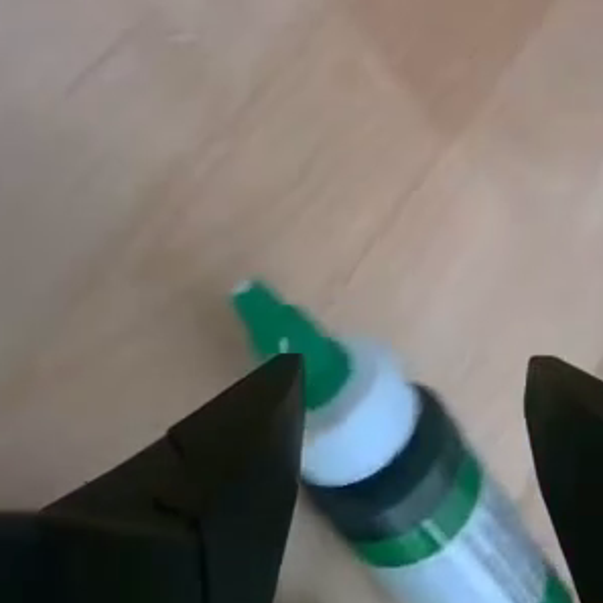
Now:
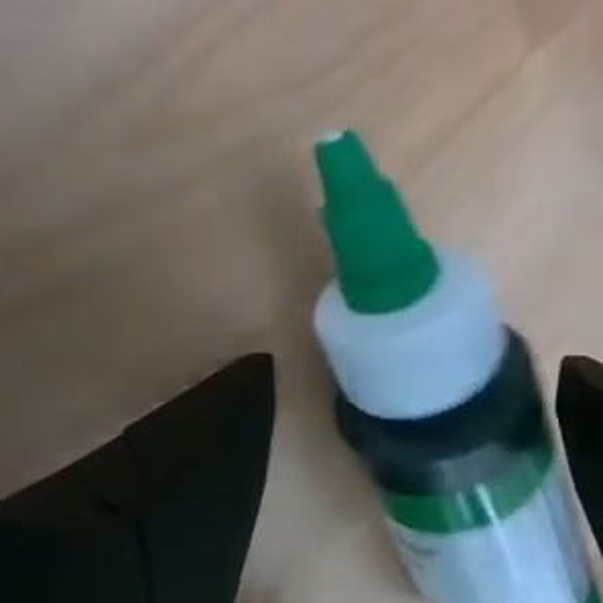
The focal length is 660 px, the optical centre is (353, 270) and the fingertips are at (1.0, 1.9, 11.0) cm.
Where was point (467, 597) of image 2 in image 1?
out of view
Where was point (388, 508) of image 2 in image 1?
[359, 553]
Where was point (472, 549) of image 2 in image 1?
[442, 565]
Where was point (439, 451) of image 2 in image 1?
[382, 503]
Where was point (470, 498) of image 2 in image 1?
[420, 532]
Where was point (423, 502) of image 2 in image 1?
[382, 544]
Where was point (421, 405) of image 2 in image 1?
[357, 472]
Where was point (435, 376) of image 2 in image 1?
[362, 449]
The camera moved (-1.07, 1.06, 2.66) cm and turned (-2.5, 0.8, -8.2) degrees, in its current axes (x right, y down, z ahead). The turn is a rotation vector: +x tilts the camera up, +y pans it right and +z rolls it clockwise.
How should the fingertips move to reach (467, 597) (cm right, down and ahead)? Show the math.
Same point in image 1: out of view, so can't triangulate
Depth by eye ~ 10.6 cm
Right of the camera = (x - centre x) * depth / focal length = (467 - 353) * 10.6 / 660 = 1.8 cm
Down from the camera = (y - centre y) * depth / focal length = (597 - 270) * 10.6 / 660 = 5.3 cm
From the fingertips = (right, down, depth) - fingertips = (1.8, 5.3, 10.6) - (1.0, 1.9, 11.0) = (0.8, 3.4, -0.4) cm
Would the fingertips close on that exact spot? no
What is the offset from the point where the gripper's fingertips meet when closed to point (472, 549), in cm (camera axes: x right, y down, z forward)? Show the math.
Same point in image 1: (442, 565)
Lens distortion: small
Corrected for the turn = (442, 565) rotated by (2.5, -0.8, 8.2) degrees = (391, 540)
Shift in x = 391 - 472 = -81 px
Pixels from centre = 391 - 353 = 38 px
Depth = (focal length * move right - pixels from centre * move ahead) / shift = (660 * (-1.07) - 38 * 2.66) / (-81) = (-706.2 - 101.08) / (-81) = -807.28 / (-81) = 10.0 cm
Right of the camera = (x - centre x) * depth / focal length = (472 - 353) * 10.0 / 660 = 1.8 cm
Down from the camera = (y - centre y) * depth / focal length = (549 - 270) * 10.0 / 660 = 4.2 cm
From the fingertips = (right, down, depth) - fingertips = (1.8, 4.2, 10.0) - (1.0, 1.9, 11.0) = (0.8, 2.3, -1.0) cm
Would the fingertips close on that exact spot? no
